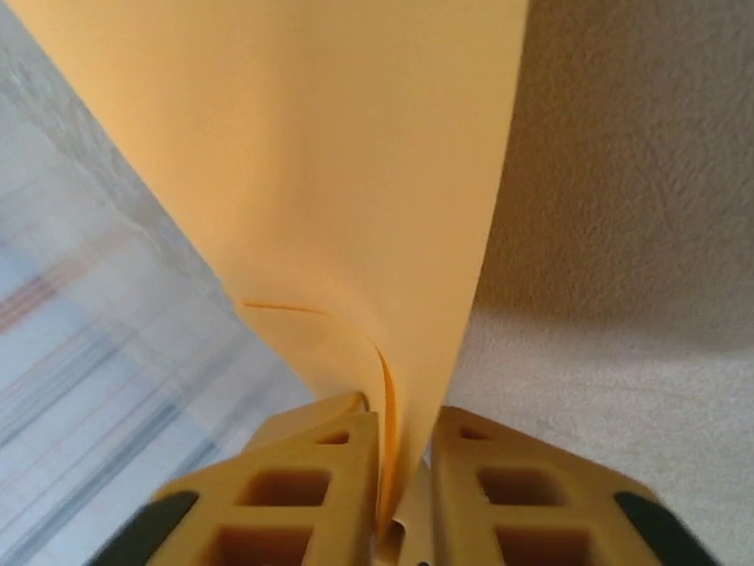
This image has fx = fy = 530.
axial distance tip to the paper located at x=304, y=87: 1.8 centimetres
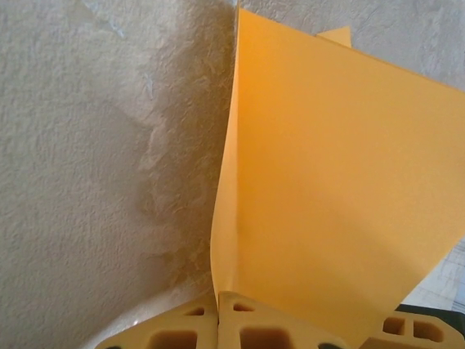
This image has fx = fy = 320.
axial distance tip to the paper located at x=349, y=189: 2.4 centimetres
